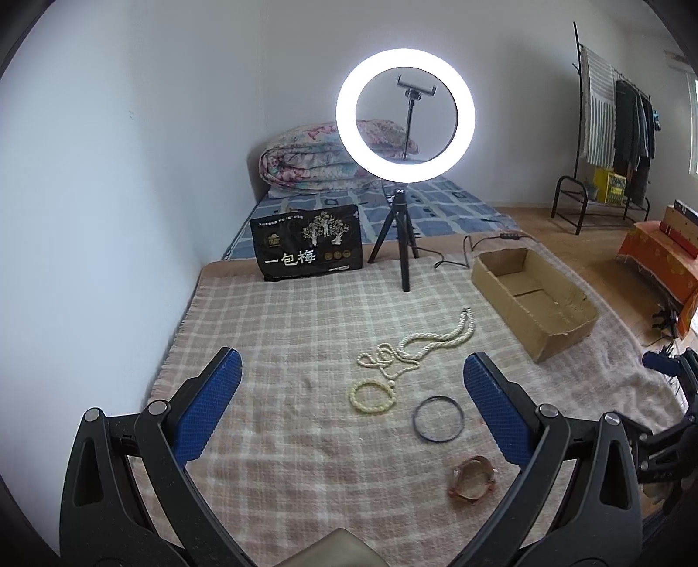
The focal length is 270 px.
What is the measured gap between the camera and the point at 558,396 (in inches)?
11.15

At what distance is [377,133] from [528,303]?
37.61 inches

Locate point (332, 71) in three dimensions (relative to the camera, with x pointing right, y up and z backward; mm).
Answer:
(-99, 1208, -1256)

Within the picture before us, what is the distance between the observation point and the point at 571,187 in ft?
5.152

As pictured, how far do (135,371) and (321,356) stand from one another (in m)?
0.321

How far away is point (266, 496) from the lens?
0.224 meters

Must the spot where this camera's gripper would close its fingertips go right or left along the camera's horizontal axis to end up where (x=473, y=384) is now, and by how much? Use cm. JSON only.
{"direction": "right", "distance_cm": 5.2}

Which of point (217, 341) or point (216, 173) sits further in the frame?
point (216, 173)

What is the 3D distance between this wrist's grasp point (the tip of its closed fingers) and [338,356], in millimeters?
293

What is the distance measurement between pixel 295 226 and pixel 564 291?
59.0cm

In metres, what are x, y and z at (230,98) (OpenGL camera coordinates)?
(-0.452, 0.671, -0.784)

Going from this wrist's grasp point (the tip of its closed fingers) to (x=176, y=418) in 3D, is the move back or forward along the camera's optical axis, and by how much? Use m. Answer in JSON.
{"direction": "back", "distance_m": 0.069}

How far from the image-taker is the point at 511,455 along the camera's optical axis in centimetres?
6.1

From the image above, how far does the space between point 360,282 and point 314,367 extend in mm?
232

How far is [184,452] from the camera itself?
0.058 metres

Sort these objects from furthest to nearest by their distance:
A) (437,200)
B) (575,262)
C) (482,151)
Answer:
(482,151) → (575,262) → (437,200)

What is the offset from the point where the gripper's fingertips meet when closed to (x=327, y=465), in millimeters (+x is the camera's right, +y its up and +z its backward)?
(-25, -191, -131)

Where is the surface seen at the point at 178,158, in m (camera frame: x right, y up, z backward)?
(-0.398, 0.273, -0.492)

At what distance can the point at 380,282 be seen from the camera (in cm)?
56.6

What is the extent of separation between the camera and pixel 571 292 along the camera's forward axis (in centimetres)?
40.7

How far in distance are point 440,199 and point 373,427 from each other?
99.3cm

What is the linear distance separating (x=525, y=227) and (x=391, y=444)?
71.04 inches

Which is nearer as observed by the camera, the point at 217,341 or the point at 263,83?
the point at 217,341

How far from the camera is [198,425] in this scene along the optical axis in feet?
0.230

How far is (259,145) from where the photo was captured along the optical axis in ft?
4.207

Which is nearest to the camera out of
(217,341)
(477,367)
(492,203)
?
(477,367)

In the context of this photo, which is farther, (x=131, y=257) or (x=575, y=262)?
(x=575, y=262)
